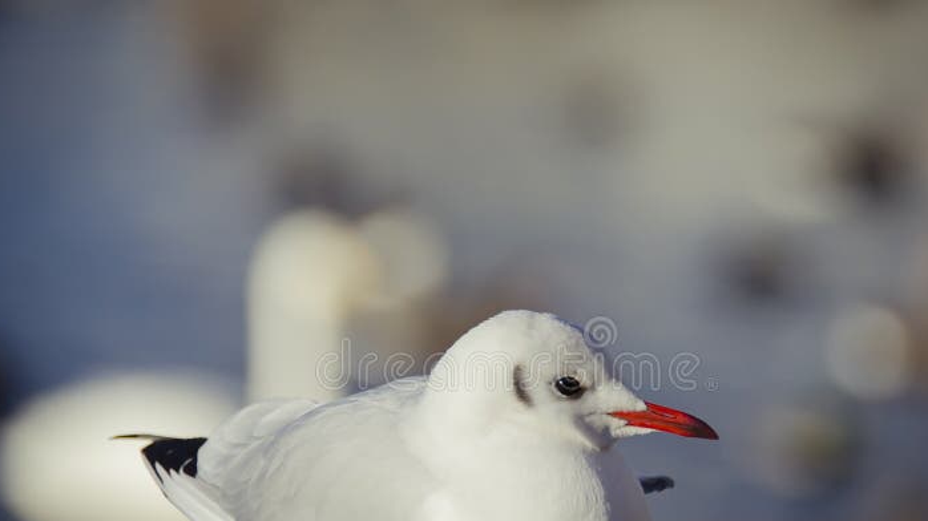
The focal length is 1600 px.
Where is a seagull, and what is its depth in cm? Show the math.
Position in the image: (442, 492)
Edge pixels: (176, 503), (713, 433)
Span in the image = √((713 − 176)² + (503 − 433)²) = 542 px
True span ≈ 29.0 cm
Depth = focal length × true span / span in the image = 1600 × 29.0 / 542 = 85.6 cm
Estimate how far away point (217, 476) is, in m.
1.000
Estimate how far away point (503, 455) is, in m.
0.846
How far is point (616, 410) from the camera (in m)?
0.865
